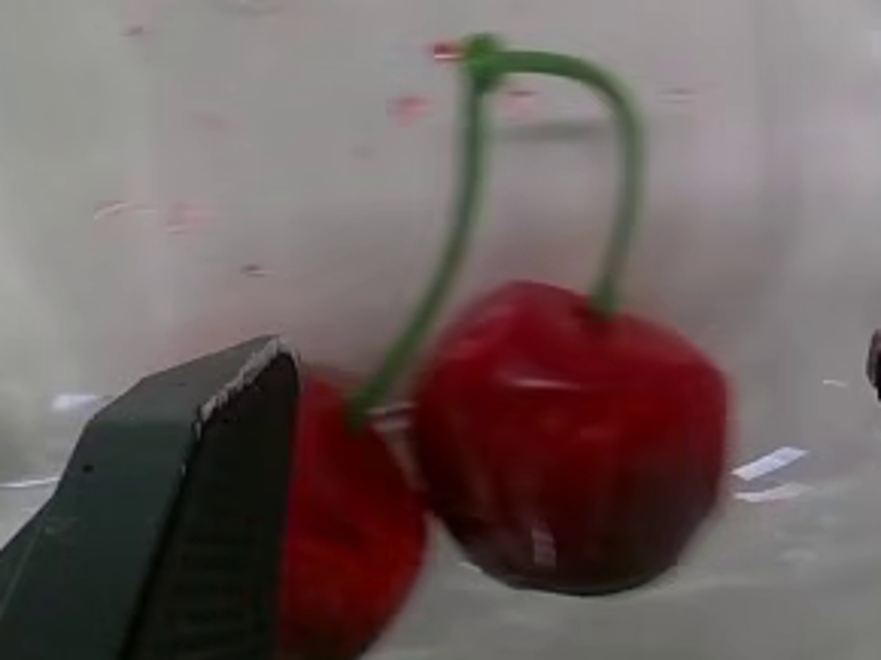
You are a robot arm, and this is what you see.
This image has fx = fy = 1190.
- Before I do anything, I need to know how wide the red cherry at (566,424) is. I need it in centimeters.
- approx. 3.2 cm
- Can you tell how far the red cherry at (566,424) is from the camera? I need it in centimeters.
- approx. 11.4 cm
